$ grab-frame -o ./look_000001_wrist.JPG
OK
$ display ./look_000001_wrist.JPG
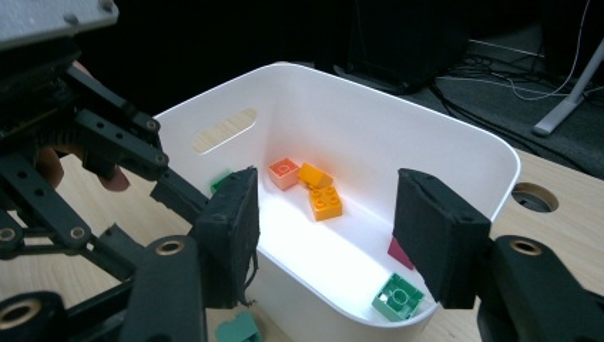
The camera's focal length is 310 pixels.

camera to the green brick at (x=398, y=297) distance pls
10.7 inches
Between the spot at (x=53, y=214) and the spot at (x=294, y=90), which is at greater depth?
the spot at (x=294, y=90)
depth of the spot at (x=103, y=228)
14.6 inches
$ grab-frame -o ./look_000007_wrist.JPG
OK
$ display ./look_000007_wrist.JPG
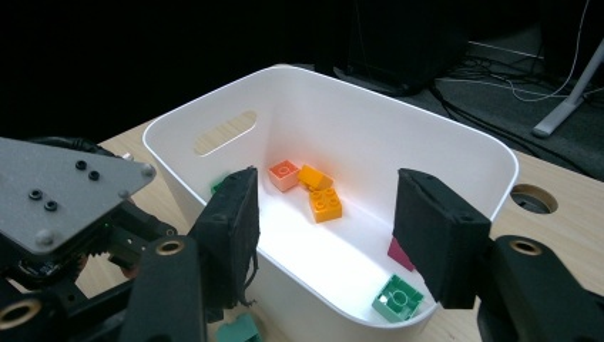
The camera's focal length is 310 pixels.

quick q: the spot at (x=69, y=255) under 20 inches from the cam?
yep
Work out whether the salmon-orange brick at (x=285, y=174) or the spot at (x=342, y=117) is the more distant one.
the salmon-orange brick at (x=285, y=174)
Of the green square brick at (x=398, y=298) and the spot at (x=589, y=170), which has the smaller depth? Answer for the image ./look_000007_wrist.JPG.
the green square brick at (x=398, y=298)
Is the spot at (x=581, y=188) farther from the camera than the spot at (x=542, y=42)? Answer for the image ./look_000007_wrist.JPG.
nope
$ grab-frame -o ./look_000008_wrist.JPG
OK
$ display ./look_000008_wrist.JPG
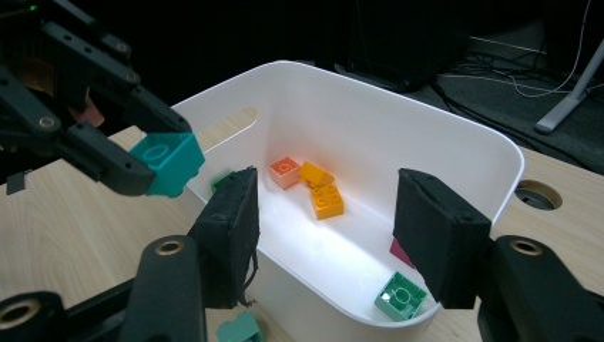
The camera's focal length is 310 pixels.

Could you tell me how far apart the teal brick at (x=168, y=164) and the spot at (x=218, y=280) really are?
3.9 inches
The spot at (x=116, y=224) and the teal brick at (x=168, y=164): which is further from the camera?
the spot at (x=116, y=224)
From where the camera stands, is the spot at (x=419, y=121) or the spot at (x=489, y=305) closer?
the spot at (x=489, y=305)
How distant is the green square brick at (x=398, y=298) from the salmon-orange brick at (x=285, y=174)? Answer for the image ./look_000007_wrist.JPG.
7.4 inches
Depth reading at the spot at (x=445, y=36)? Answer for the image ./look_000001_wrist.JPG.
67.5 inches
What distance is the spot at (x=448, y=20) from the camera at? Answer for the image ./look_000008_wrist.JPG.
65.0 inches
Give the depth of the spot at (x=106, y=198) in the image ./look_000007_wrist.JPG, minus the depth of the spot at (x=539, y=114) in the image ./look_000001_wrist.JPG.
-56.7 inches
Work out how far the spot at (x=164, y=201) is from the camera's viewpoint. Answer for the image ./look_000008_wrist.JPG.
15.6 inches
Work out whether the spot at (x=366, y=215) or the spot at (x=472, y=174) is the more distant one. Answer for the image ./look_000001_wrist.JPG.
the spot at (x=366, y=215)
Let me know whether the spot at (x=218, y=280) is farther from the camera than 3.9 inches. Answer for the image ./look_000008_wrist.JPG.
nope
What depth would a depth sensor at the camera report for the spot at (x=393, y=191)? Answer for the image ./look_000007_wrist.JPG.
12.9 inches
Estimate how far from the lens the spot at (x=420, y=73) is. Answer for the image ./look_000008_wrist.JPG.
66.7 inches
